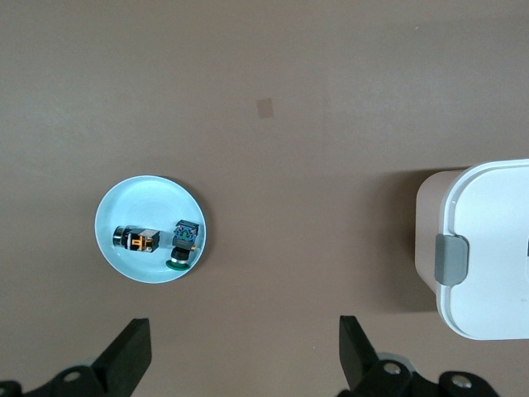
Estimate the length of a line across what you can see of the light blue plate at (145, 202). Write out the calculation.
Real span ≈ 18.2 cm
Edges: (113, 266), (187, 192)
Span in the image = √((187 − 113)² + (266 − 192)²) = 105 px
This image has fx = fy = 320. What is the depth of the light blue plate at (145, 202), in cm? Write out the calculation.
Distance = focal length × real span ÷ span in the image = 320 × 18.2 ÷ 105 = 55.5 cm
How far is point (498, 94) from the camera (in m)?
0.510
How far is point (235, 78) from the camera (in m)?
0.507
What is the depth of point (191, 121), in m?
0.519
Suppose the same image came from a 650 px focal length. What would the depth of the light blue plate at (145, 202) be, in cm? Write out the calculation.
Distance = focal length × real span ÷ span in the image = 650 × 18.2 ÷ 105 = 112.7 cm
